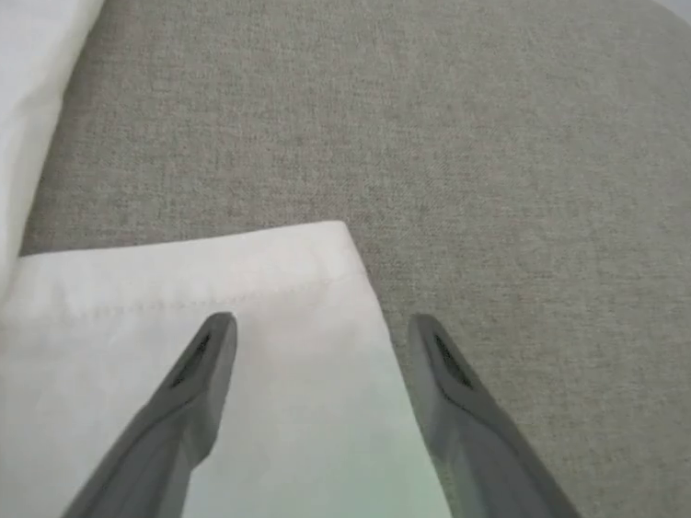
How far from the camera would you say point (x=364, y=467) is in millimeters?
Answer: 107 millimeters
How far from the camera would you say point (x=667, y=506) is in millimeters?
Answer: 129 millimeters
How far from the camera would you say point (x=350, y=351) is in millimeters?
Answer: 115 millimeters
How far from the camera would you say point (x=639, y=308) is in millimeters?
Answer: 152 millimeters
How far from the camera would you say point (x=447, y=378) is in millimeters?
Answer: 87 millimeters
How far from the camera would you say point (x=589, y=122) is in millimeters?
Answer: 182 millimeters
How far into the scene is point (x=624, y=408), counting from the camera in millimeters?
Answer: 136 millimeters
